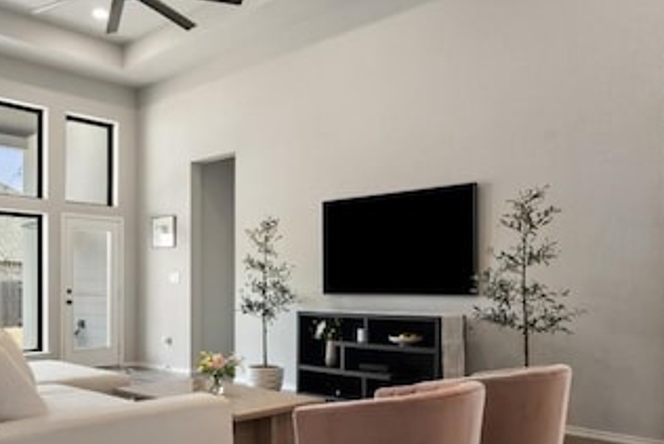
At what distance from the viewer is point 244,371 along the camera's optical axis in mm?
6796

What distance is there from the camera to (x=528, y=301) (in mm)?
4880

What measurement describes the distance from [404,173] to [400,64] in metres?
0.96

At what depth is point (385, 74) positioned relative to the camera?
5.99 metres

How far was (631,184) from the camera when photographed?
4590 millimetres

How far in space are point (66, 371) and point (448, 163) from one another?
347 centimetres

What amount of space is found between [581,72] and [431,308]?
2104 mm

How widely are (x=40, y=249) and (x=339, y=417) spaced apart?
610cm

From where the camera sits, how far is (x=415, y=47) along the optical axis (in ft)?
19.0

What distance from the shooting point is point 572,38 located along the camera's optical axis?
4944 millimetres

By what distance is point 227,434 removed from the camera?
278cm

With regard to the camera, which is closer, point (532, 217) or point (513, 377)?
point (513, 377)

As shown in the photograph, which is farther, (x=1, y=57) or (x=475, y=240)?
(x=1, y=57)

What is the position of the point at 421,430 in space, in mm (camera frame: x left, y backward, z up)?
(-336, -2389, -799)

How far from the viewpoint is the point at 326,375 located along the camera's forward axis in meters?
5.90

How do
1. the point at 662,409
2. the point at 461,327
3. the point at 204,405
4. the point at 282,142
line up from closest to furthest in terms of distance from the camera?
the point at 204,405 < the point at 662,409 < the point at 461,327 < the point at 282,142

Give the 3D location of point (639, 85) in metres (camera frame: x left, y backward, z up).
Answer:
(-2.04, -4.62, 0.88)

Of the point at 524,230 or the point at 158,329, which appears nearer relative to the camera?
the point at 524,230

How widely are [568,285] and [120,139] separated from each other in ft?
19.4

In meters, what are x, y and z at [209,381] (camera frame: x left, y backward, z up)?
(0.81, -4.00, -1.05)

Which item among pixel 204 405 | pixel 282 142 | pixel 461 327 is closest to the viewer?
pixel 204 405

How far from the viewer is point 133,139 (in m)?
8.47

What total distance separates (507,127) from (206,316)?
14.2ft
